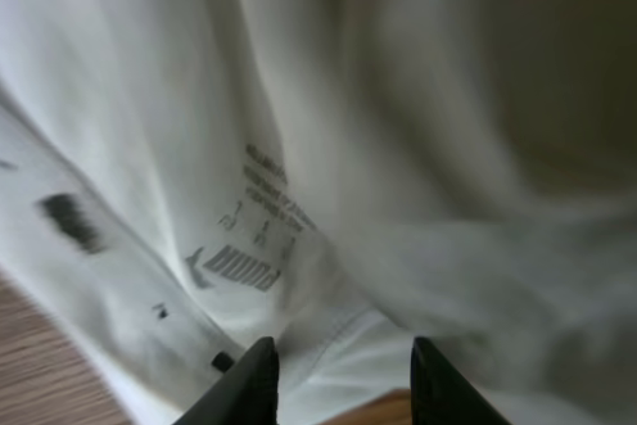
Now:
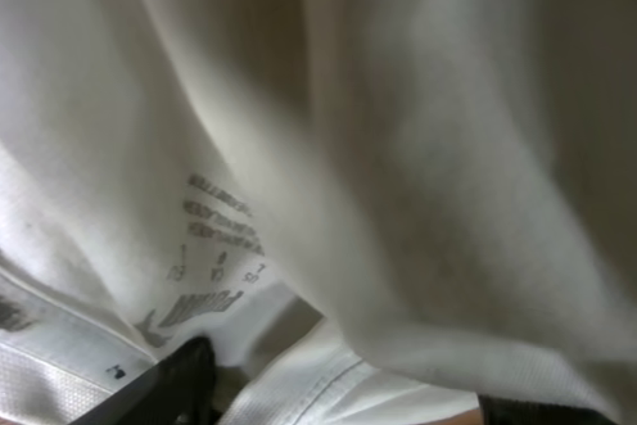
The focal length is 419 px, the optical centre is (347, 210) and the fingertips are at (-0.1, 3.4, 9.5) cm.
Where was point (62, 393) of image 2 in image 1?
[117, 322]
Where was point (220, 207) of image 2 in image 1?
[266, 175]
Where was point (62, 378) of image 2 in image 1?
[119, 306]
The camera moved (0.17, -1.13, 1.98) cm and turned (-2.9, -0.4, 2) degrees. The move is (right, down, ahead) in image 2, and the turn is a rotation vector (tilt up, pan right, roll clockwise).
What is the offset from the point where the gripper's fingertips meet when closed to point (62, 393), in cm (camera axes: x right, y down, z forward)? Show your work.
Match in image 1: (117, 322)
Lens distortion: small
Without the rotation = (117, 322) rotated by (2.9, 0.4, -2) degrees = (127, 307)
Shift in y = 307 - 393 = -86 px
Pixels from centre = 307 - 210 = 97 px
Depth = (focal length * move down - pixels from centre * move ahead) / shift = (419 * (-1.13) - 97 * 1.98) / (-86) = (-473.47 - 192.06) / (-86) = -665.53 / (-86) = 7.7 cm
Right of the camera = (x - centre x) * depth / focal length = (62 - 347) * 7.7 / 419 = -5.2 cm
Down from the camera = (y - centre y) * depth / focal length = (393 - 210) * 7.7 / 419 = 3.4 cm
From the fingertips = (right, down, depth) - fingertips = (-5.2, 3.4, 7.7) - (-0.1, 3.4, 9.5) = (-5.1, 0.0, -1.8) cm
Is that point where the fingertips would close? no
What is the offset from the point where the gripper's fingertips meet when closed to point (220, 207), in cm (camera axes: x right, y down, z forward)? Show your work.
Match in image 1: (266, 175)
Lens distortion: small
Without the rotation = (266, 175) rotated by (2.9, 0.4, -2) degrees = (267, 156)
Shift in y = 156 - 207 = -51 px
Pixels from centre = 156 - 210 = -54 px
Depth = (focal length * move down - pixels from centre * move ahead) / shift = (419 * (-1.13) - (-54) * 1.98) / (-51) = (-473.47 - (-106.92)) / (-51) = -366.55 / (-51) = 7.2 cm
Right of the camera = (x - centre x) * depth / focal length = (220 - 347) * 7.2 / 419 = -2.2 cm
Down from the camera = (y - centre y) * depth / focal length = (207 - 210) * 7.2 / 419 = -0.1 cm
From the fingertips = (right, down, depth) - fingertips = (-2.2, -0.1, 7.2) - (-0.1, 3.4, 9.5) = (-2.1, -3.5, -2.3) cm
Is that point where the fingertips would close? no
